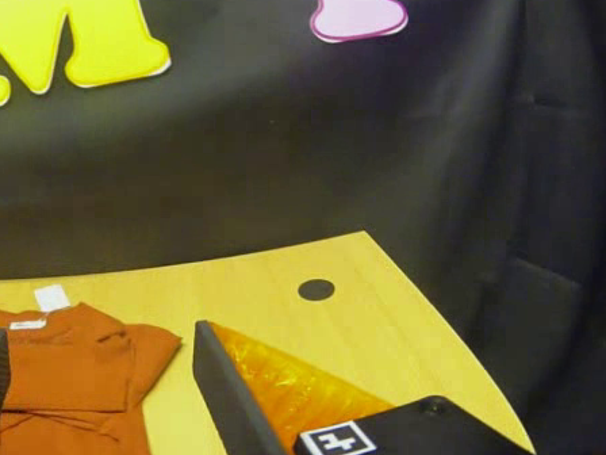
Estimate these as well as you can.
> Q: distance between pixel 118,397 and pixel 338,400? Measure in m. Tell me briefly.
The vector from pixel 118,397 to pixel 338,400 has a length of 0.393 m.
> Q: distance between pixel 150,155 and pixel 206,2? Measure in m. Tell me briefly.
The vector from pixel 150,155 to pixel 206,2 has a length of 0.271 m.
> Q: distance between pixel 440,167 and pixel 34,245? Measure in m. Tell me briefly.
The vector from pixel 440,167 to pixel 34,245 has a length of 0.725 m.
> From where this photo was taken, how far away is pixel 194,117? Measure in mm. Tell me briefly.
In this image, the depth of pixel 194,117 is roughly 590 mm.
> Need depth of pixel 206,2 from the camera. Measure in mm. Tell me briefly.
The distance from the camera to pixel 206,2 is 536 mm.
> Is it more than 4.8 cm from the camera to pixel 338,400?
Yes.
